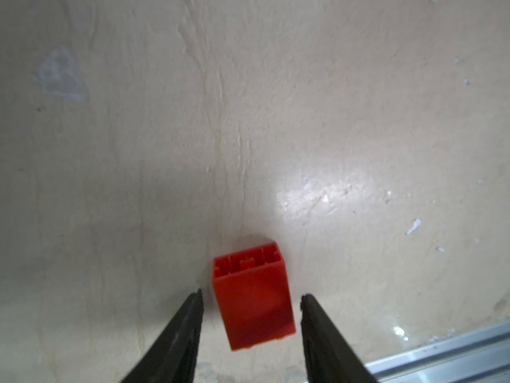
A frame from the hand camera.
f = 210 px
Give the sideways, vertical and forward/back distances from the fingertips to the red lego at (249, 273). I'd say 0.1 centimeters left, 1.8 centimeters up and 0.3 centimeters forward.
